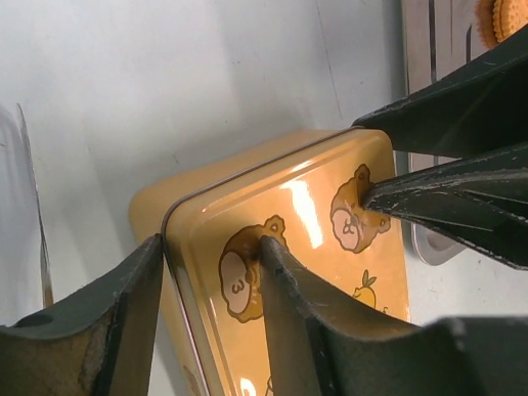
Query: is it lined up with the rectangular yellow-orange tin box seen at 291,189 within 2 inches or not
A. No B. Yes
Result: B. Yes
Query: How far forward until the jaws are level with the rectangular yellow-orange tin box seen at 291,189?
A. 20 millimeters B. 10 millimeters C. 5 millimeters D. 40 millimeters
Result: A. 20 millimeters
